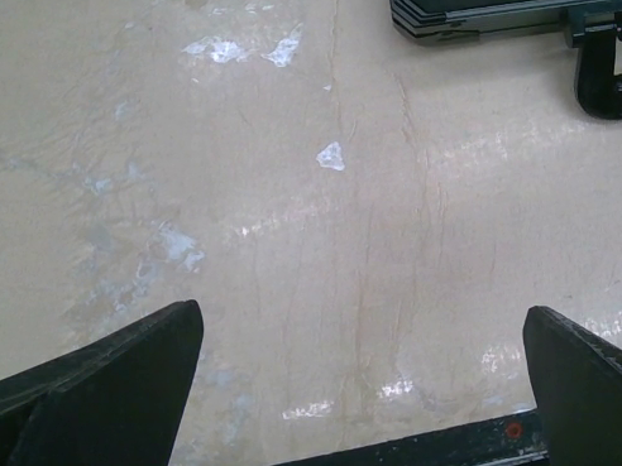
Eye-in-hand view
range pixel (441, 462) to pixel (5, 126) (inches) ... 13.5
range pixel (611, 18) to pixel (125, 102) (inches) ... 11.1
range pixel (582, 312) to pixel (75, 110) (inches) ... 13.2
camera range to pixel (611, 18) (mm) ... 256
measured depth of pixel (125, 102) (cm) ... 35.2
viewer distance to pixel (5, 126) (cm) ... 36.6
